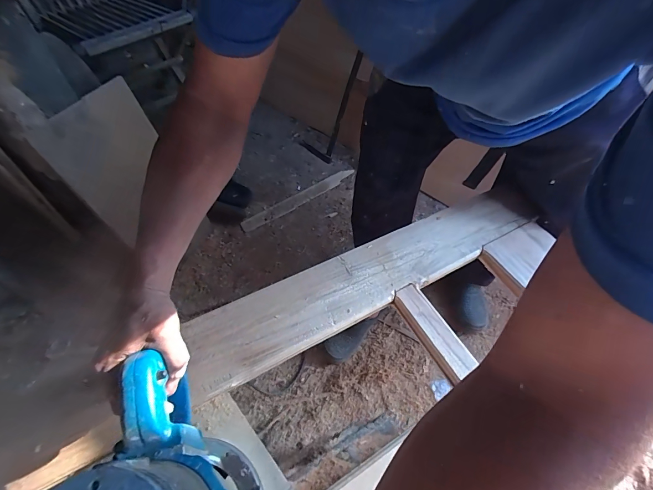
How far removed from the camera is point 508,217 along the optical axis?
2.174 feet

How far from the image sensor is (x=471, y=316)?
3.298 feet

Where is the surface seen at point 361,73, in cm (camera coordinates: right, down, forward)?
(13.6, -65.4, 124.4)

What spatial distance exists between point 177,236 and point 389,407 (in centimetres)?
78.8

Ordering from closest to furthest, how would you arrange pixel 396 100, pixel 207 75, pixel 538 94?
pixel 538 94, pixel 207 75, pixel 396 100

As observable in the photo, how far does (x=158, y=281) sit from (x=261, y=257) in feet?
2.663

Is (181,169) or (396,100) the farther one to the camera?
(396,100)

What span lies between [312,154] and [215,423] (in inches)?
47.69

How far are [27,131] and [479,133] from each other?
2.741ft

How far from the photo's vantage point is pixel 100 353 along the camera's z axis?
1.024 metres

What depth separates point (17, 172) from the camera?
68.4 cm

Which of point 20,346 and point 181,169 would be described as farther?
point 20,346

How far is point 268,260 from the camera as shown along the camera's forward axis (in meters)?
1.156

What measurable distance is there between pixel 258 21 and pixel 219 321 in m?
0.370

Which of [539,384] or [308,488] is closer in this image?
[539,384]

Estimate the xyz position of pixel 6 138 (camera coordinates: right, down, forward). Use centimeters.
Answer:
(-62.7, -20.8, 63.7)

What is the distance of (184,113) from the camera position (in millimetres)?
345

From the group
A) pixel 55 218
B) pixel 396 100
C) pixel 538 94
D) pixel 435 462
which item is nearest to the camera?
pixel 435 462

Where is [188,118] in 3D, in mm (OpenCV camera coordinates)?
(-147, -135, 347)

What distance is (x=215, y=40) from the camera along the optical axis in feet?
0.991

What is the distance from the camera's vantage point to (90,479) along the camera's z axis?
0.181 m

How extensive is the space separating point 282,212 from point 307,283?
780mm

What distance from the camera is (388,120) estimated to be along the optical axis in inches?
22.21
